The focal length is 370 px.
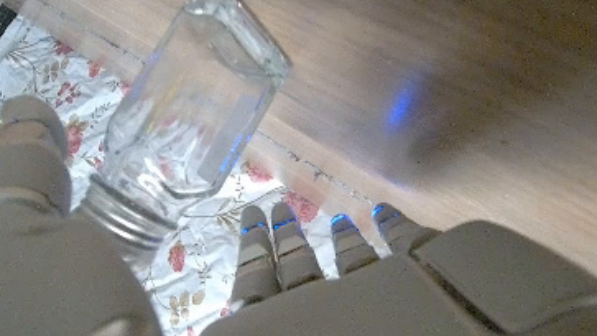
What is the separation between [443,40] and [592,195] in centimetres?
6.4

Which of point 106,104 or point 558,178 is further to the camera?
point 106,104

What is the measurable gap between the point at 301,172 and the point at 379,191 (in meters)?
0.128

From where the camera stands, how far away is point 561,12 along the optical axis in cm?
6.6

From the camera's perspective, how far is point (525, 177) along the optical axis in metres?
0.121

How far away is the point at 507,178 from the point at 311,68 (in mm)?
80

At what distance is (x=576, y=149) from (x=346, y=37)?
0.218 feet

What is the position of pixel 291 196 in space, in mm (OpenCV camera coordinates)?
(-11, 43, 580)

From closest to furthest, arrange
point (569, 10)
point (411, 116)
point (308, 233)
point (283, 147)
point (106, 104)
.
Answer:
point (569, 10) < point (411, 116) < point (283, 147) < point (308, 233) < point (106, 104)

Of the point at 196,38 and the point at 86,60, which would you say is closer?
the point at 196,38

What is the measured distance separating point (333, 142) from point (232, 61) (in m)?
0.096

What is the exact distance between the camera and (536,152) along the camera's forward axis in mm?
106

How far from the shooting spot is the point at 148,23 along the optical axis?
0.231 meters

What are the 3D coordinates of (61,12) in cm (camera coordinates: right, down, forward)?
(-25.5, -15.3, 40.4)

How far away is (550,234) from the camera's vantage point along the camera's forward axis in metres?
0.148

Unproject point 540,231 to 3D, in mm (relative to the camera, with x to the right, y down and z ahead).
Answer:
(98, 24, 150)

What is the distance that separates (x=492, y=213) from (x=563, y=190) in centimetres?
5.1

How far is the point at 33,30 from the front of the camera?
762 millimetres

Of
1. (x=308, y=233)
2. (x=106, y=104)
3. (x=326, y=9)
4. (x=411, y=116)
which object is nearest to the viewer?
(x=326, y=9)

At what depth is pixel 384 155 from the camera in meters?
0.185

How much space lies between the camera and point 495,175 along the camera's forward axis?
13.2 cm

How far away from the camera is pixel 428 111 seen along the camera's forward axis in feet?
0.400
